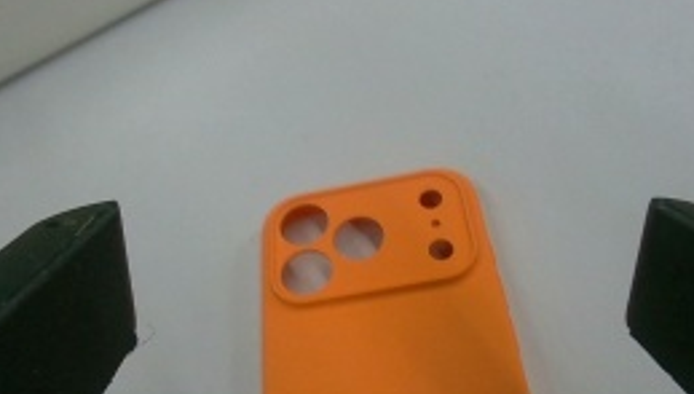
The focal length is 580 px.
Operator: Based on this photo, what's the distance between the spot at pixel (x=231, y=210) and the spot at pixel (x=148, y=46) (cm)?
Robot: 12.6
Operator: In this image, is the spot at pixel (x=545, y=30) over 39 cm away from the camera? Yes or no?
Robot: no
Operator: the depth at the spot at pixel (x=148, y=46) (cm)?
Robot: 30.2
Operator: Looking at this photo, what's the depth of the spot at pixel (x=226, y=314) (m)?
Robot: 0.197
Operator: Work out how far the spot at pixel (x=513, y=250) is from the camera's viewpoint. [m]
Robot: 0.192
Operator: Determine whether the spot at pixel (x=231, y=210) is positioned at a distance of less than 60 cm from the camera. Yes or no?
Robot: yes
